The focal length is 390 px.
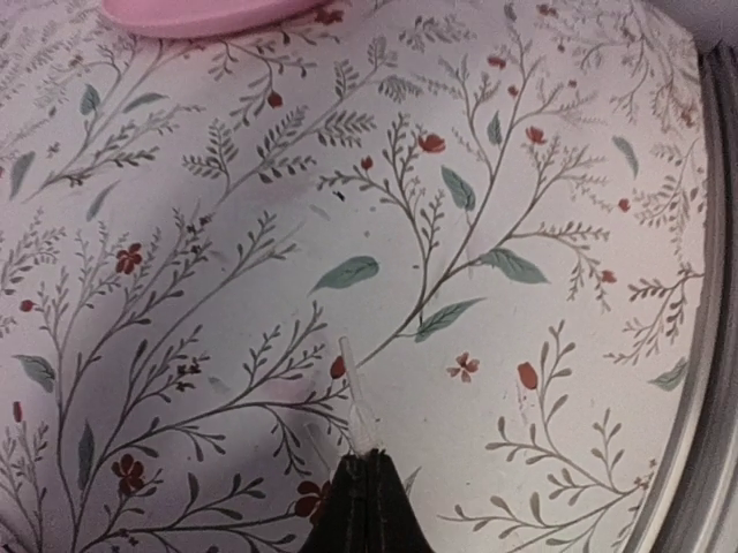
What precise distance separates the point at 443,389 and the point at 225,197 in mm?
116

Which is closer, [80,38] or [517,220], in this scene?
[517,220]

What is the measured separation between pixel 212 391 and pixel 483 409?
9.7cm

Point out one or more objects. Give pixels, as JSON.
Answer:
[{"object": "white lace", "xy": [358, 406]}]

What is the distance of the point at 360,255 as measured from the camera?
0.493 feet

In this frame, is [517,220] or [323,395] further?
[517,220]

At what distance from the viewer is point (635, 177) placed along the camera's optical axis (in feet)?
0.56

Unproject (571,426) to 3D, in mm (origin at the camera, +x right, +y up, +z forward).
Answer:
(78, -59, 128)

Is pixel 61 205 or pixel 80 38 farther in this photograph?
pixel 80 38

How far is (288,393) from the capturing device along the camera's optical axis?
13.1 cm

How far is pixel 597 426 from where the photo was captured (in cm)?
12.8

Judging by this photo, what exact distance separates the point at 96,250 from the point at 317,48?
155 mm

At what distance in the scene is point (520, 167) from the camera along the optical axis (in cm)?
16.9

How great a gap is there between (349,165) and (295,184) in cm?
2.5

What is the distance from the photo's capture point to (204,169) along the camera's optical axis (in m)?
0.16

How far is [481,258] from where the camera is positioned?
0.497ft

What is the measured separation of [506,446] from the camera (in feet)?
0.41

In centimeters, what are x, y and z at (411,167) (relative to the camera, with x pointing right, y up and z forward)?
(2.0, 4.5, 16.6)
